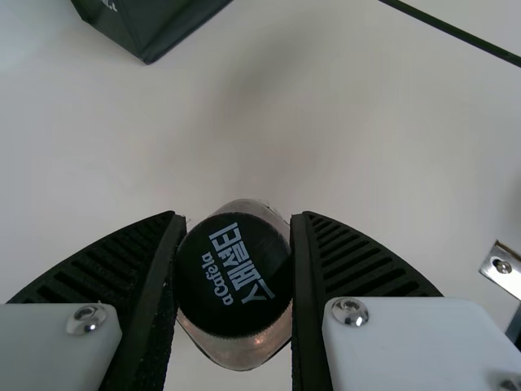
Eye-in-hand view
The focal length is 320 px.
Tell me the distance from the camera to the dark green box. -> ~14.7 in
